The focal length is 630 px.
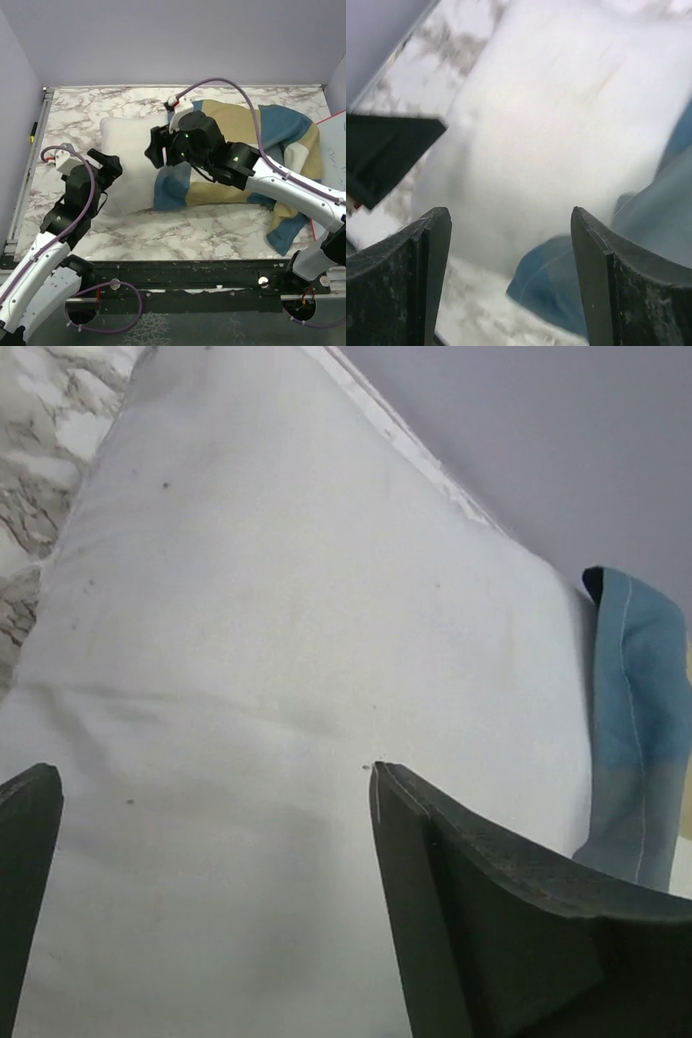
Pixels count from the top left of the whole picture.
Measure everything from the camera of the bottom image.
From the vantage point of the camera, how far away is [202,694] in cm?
17.4

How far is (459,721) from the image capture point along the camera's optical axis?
229 millimetres

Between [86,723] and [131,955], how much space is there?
64 mm

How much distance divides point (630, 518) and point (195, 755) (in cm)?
66.3

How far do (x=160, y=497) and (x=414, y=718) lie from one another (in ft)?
0.36

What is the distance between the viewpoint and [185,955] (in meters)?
0.16

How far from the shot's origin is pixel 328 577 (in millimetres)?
206

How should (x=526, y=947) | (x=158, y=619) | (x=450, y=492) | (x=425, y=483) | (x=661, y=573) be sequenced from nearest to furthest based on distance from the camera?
(x=526, y=947) → (x=158, y=619) → (x=425, y=483) → (x=450, y=492) → (x=661, y=573)

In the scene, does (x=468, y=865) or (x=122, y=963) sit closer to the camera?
(x=468, y=865)

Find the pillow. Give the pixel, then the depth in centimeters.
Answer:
(254, 635), 18.6 centimeters

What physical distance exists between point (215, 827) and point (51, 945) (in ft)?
0.17

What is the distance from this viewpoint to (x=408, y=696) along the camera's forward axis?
215mm

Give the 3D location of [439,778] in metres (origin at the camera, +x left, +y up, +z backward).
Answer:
(-0.030, -0.029, -0.215)

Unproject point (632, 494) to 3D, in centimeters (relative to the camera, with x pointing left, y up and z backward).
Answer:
(-28.4, 19.8, -67.8)

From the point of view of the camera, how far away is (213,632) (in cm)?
18.1

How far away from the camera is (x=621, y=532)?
722mm

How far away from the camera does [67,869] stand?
0.510ft

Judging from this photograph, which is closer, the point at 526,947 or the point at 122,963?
the point at 526,947
